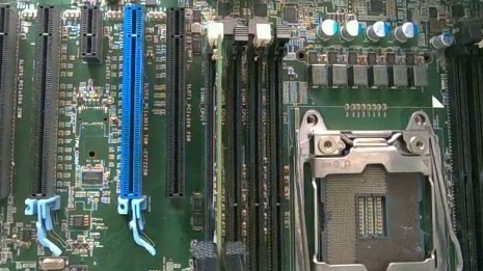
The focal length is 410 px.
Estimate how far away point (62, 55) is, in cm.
20.1
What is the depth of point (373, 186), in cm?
20.0
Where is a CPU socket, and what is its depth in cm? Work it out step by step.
Location: (376, 207)
Endpoints: (294, 216), (450, 217)
Size in the image = sqrt((450 - 294)**2 + (217 - 216)**2) = 156 px
Actual size ~ 7.9 cm
Depth = focal length * actual size / size in the image = 410 * 7.9 / 156 = 20.8 cm
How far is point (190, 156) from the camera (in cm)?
20.0
